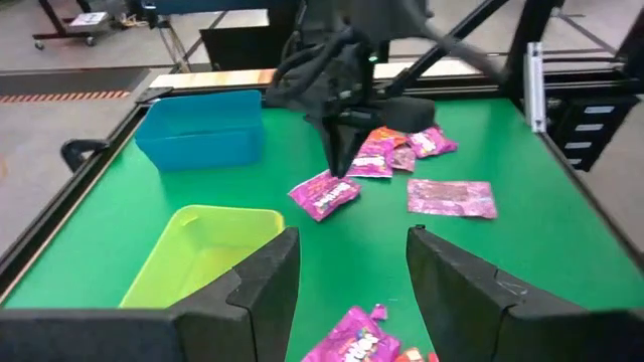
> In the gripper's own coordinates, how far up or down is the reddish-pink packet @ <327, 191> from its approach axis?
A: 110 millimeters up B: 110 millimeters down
B: 110 millimeters down
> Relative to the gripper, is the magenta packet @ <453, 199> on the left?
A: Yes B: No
B: No
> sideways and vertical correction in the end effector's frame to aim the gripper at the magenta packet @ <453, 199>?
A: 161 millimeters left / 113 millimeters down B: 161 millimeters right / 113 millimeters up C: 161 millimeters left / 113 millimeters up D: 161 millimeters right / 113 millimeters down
D: 161 millimeters right / 113 millimeters down
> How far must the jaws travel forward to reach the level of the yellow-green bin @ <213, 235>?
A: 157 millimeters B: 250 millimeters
B: 250 millimeters
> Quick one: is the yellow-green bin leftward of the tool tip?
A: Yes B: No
A: Yes
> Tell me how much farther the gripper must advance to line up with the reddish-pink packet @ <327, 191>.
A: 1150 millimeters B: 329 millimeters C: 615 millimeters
B: 329 millimeters
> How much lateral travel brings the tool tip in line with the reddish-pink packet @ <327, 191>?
7 millimeters left
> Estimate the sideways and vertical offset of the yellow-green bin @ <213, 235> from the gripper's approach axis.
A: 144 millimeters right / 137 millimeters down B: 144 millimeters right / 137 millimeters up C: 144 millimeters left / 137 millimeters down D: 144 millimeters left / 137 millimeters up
C: 144 millimeters left / 137 millimeters down
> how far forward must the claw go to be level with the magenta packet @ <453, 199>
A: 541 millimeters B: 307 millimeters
B: 307 millimeters
